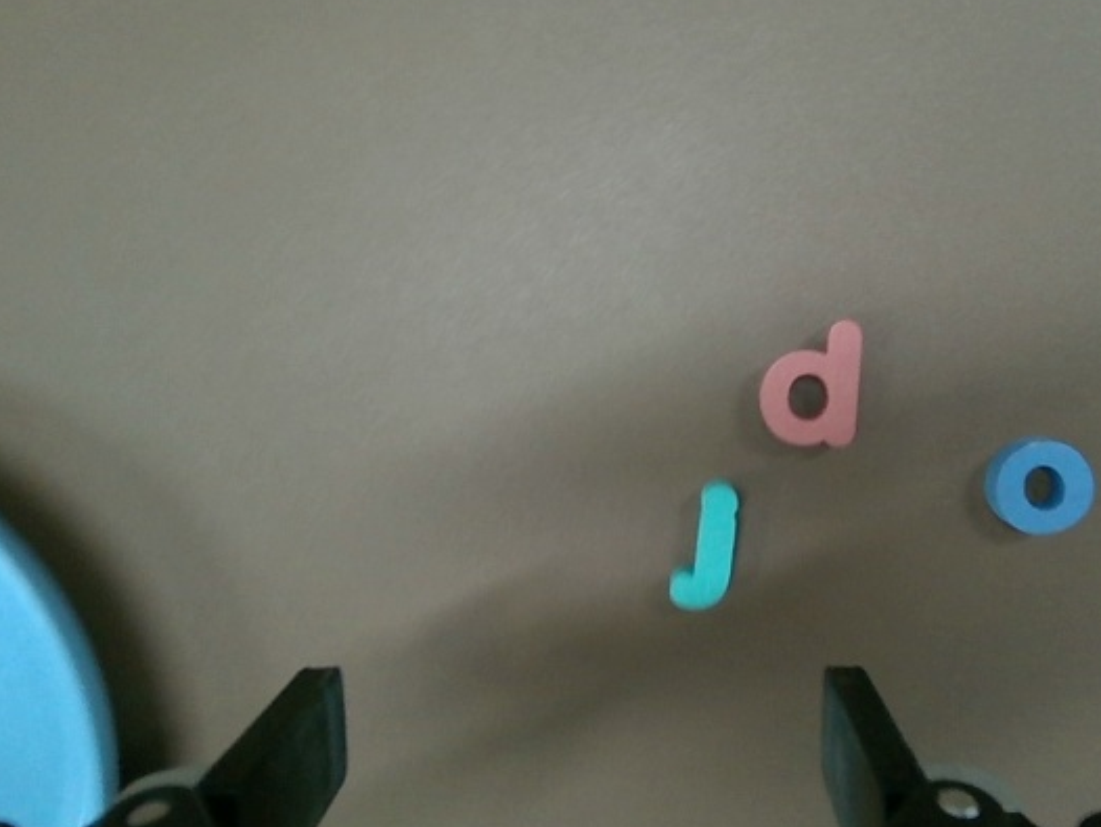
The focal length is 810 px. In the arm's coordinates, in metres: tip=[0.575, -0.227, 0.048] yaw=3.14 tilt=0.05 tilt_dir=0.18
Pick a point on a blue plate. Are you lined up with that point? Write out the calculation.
Blue plate: pixel (36, 725)
Going straight down, the gripper lands at: (607, 588)
Offset right in the picture ≈ -0.154 m
Offset up in the picture ≈ -0.033 m
Picture right, in the arm's axes = (cos(yaw), sin(yaw)) = (cos(3.14), sin(3.14)) = (-1.000, 0.002)
Picture up, in the arm's axes = (-sin(yaw), cos(yaw)) = (-0.002, -1.000)
Move = offset right · picture right + offset up · picture up = -0.154 · (-1.000, 0.002) + (-0.033) · (-0.002, -1.000) = (0.154, 0.033) m
New position = tip + move = (0.575, -0.227) + (0.154, 0.033) = (0.729, -0.194) m
Length of the move = √(0.154² + 0.033²) = 0.157 m
Lined up (within 0.02 m)? 0.157 ≥ 0.02, so no
